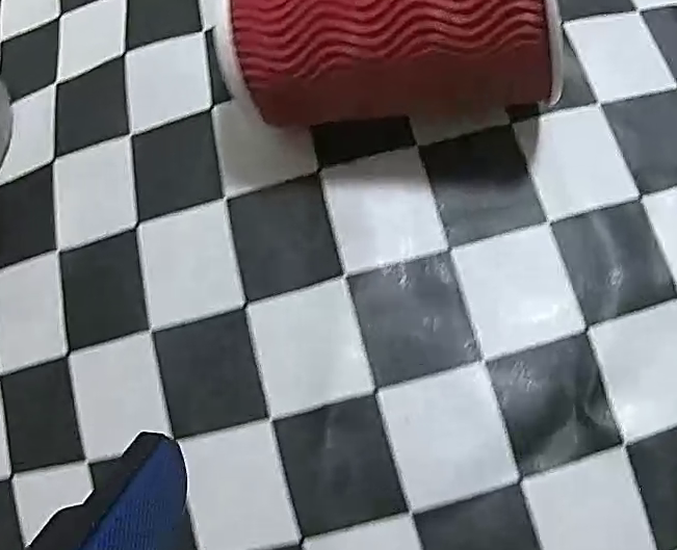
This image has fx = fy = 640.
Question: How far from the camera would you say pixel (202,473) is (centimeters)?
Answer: 21.7 cm

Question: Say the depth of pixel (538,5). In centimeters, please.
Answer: 17.1 cm

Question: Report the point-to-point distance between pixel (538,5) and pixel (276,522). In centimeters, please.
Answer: 18.7 cm

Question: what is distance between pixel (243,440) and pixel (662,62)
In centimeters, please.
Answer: 22.6 cm

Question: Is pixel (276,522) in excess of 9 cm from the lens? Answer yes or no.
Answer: Yes

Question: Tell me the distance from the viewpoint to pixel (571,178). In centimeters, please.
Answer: 22.8 cm

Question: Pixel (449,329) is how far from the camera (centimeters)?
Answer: 21.9 cm

